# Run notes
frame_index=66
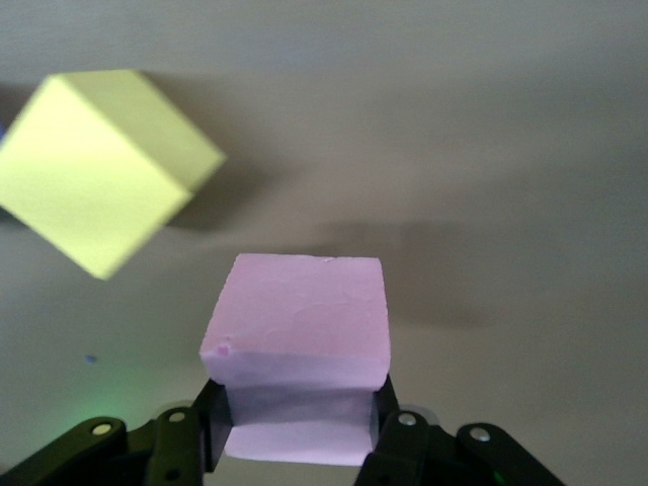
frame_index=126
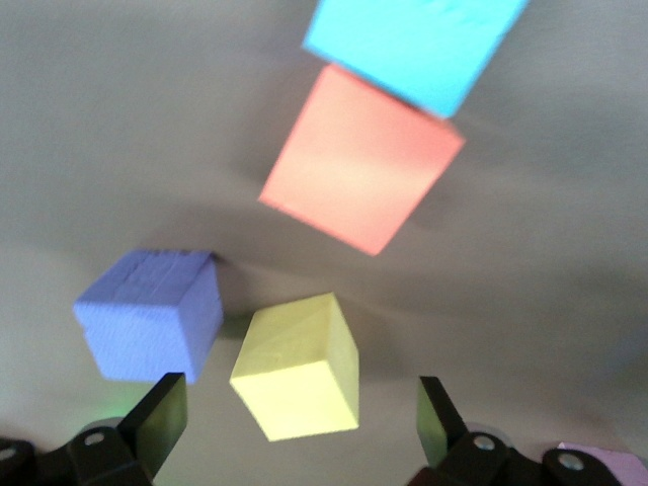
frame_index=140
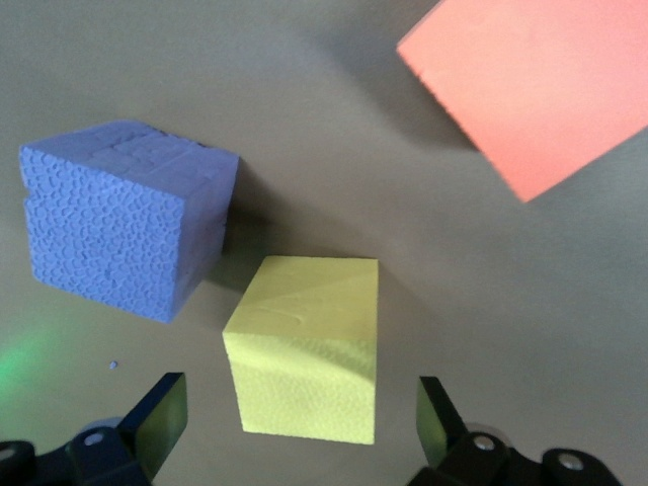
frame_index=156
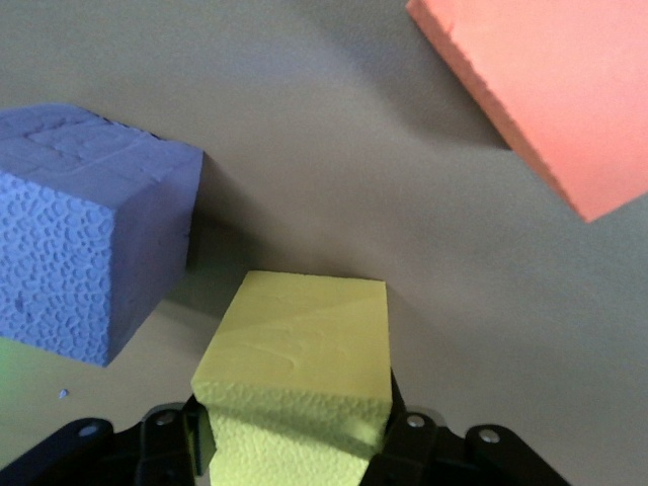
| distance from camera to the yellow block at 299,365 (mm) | 123 |
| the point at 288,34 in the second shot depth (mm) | 191 |
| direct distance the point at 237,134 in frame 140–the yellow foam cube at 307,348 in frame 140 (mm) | 102 |
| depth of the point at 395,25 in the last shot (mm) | 121 |
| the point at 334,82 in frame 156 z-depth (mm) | 131 |
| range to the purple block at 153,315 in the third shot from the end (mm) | 211 |
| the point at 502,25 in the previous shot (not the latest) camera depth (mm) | 97 |
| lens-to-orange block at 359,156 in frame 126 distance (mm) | 159 |
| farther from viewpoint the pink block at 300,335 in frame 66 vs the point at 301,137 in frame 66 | point at 301,137 in frame 66 |
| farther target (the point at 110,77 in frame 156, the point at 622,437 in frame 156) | point at 622,437 in frame 156 |
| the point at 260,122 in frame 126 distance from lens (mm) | 213 |
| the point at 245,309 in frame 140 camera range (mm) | 167 |
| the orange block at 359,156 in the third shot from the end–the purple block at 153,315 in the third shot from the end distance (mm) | 140 |
